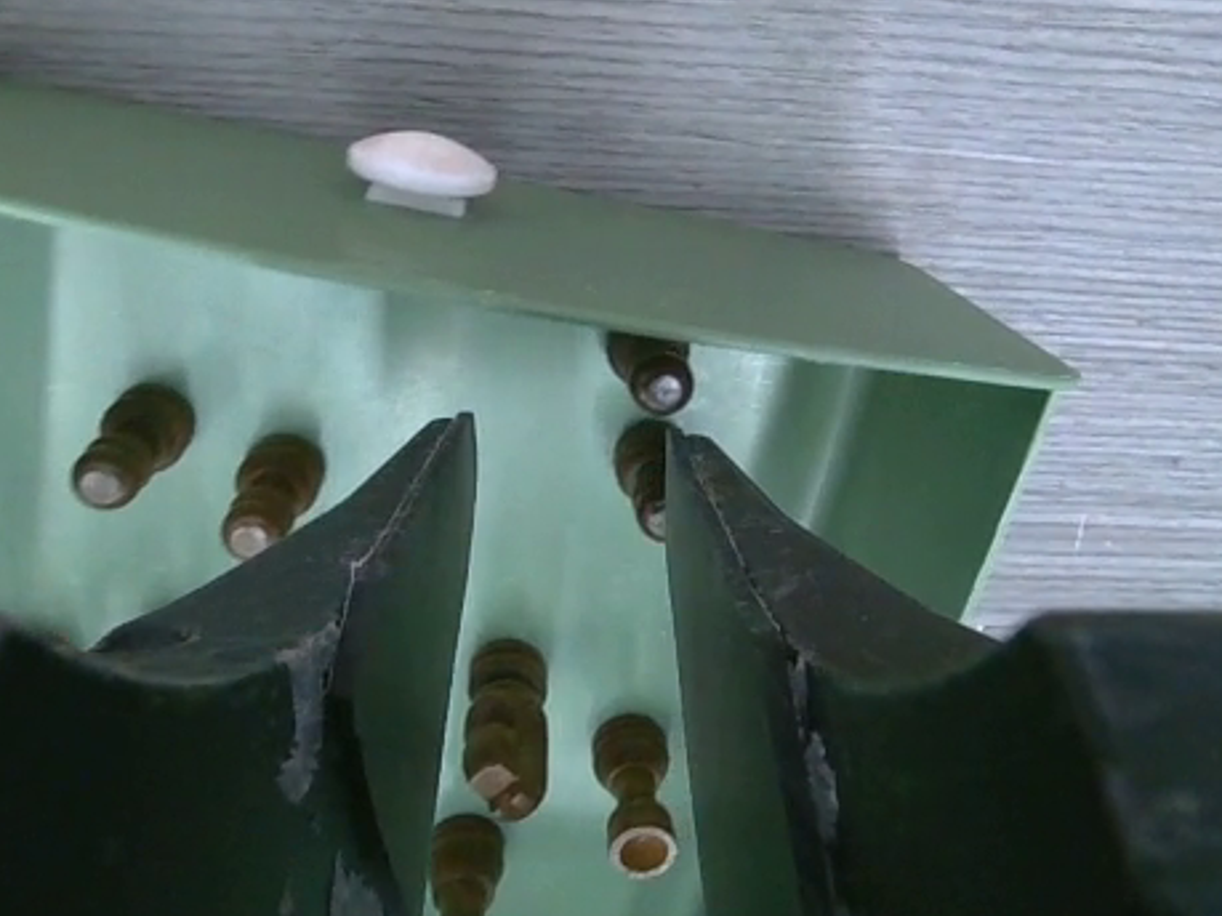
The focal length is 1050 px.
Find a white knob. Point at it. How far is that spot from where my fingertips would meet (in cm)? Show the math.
Where the fingertips would meet: pixel (564, 457), depth ≈ 14.9 cm
White knob: pixel (411, 171), depth ≈ 14.4 cm
Ahead = object depth - fingertip depth = 14.4 - 14.9 = -0.5 cm
Right of the fingertips ≈ -2.1 cm
Down from the fingertips ≈ -4.0 cm
Distance = sqrt(ahead^2 + right^2 + down^2) = sqrt((-0.5)^2 + (-2.1)^2 + (-4.0)^2) = 4.5 cm
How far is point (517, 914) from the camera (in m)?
0.244
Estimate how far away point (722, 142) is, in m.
0.189
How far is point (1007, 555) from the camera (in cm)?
22.1
